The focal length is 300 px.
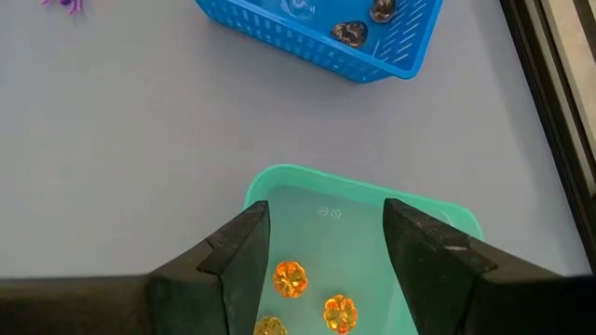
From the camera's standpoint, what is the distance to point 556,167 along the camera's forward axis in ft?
0.786

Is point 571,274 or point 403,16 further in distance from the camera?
point 571,274

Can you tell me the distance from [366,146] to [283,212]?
77mm

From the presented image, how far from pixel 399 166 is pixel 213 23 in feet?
0.555

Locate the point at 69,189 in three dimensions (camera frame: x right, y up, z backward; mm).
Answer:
(-148, -14, -195)

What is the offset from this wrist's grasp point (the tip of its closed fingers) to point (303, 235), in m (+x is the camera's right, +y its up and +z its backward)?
(-0.006, -0.028, -0.101)

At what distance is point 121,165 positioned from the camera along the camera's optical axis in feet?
0.656

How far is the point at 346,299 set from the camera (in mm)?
203

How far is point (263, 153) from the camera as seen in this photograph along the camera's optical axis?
0.212 meters

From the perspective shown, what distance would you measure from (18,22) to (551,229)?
0.411m

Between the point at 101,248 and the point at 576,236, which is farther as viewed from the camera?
the point at 576,236

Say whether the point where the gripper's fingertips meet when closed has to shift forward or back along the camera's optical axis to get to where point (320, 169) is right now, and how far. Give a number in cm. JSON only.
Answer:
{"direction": "forward", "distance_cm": 10.7}

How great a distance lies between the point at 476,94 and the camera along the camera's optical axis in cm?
23.7

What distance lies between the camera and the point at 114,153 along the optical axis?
200 millimetres

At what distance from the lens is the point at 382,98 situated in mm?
227

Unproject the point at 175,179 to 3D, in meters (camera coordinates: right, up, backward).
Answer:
(-0.082, -0.007, -0.204)

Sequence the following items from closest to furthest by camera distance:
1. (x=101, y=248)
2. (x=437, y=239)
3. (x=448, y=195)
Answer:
1. (x=437, y=239)
2. (x=101, y=248)
3. (x=448, y=195)

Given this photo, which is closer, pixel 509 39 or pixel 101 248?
pixel 101 248

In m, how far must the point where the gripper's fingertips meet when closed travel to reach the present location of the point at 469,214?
0.094

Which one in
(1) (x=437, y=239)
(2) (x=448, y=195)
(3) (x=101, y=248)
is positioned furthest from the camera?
(2) (x=448, y=195)

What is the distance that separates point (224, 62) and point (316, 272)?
16.0cm

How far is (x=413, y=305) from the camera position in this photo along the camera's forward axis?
85mm

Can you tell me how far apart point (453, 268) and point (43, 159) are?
23.8 cm

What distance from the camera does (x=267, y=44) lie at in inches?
8.61

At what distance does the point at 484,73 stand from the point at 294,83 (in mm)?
153

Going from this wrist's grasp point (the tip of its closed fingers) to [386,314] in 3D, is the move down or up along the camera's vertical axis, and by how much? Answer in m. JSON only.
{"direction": "down", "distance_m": 0.085}

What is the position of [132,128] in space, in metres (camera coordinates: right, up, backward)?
(-0.110, 0.026, -0.203)
